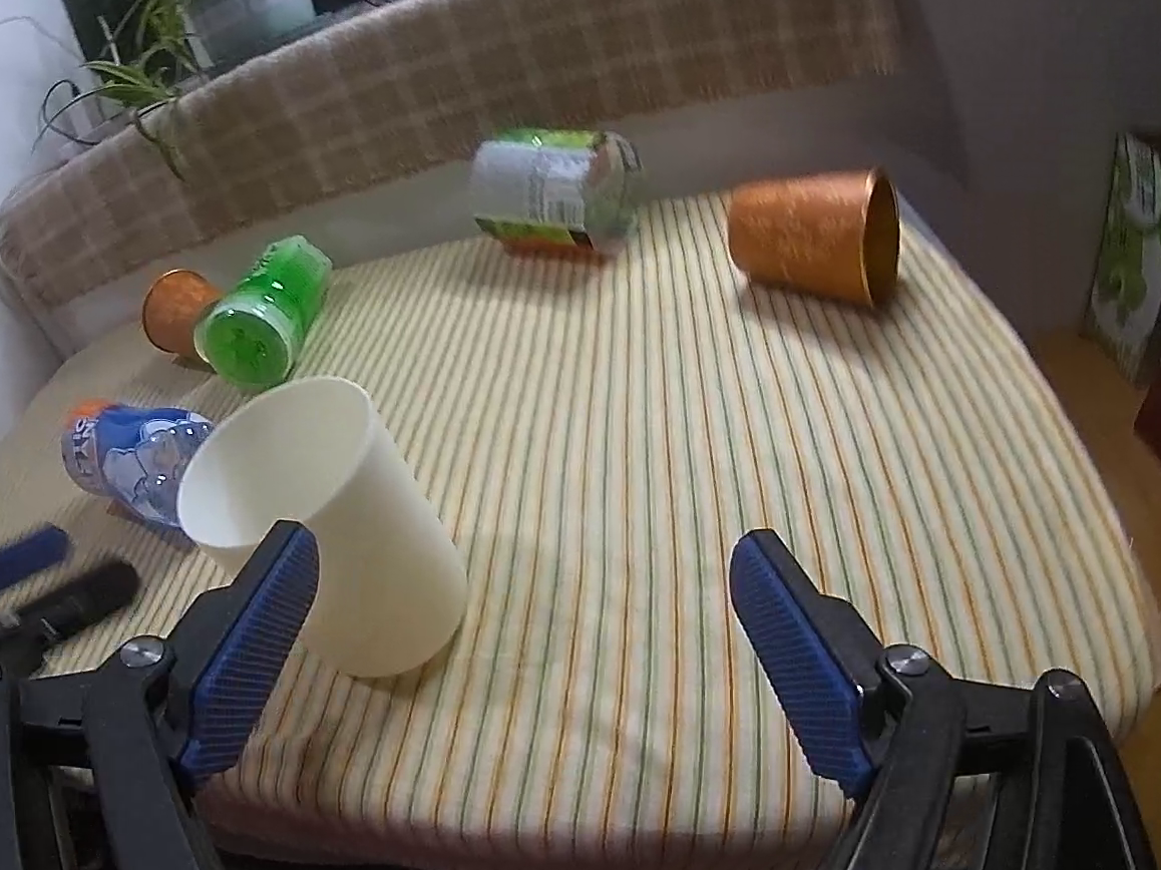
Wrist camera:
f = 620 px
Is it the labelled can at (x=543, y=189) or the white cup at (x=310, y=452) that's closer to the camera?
The white cup is closest.
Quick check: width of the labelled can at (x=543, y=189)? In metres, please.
I'd estimate 0.079 m.
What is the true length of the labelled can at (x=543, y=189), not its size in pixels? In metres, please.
Around 0.113 m long.
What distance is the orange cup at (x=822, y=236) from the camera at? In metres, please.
Close to 0.272 m.
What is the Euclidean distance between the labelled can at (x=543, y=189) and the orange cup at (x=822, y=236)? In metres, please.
0.173 m
